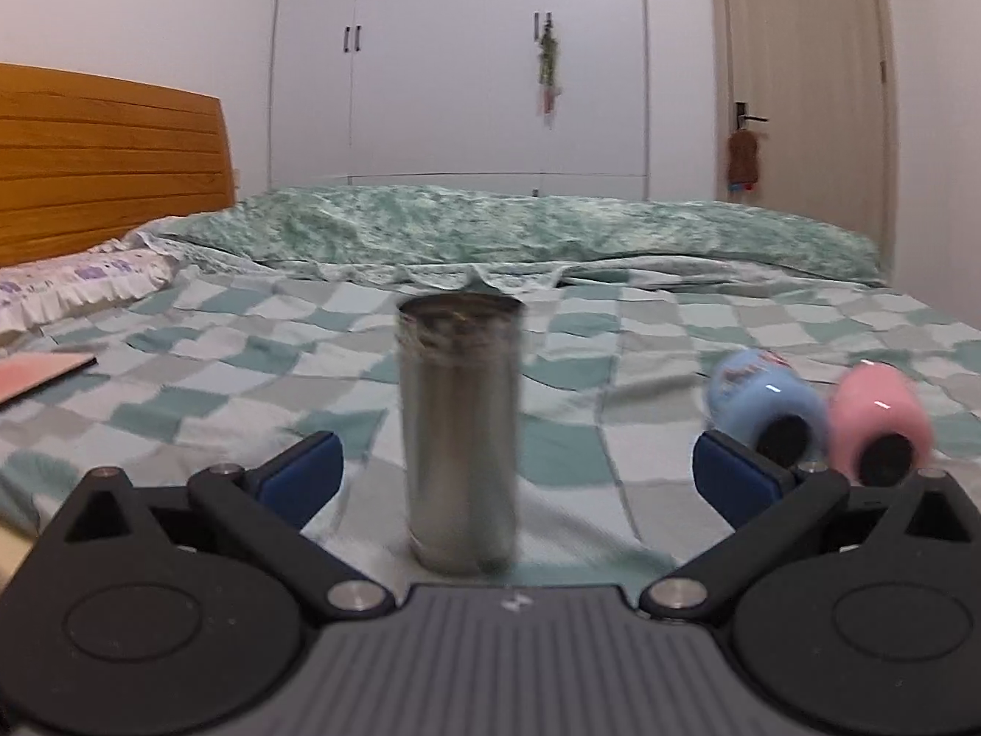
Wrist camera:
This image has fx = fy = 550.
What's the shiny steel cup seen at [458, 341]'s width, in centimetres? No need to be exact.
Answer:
6 cm.
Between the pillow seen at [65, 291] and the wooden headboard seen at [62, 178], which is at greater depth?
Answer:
The wooden headboard.
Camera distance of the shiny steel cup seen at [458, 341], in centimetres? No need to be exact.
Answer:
26 cm.
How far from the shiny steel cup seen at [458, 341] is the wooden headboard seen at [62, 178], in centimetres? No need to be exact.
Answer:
153 cm.
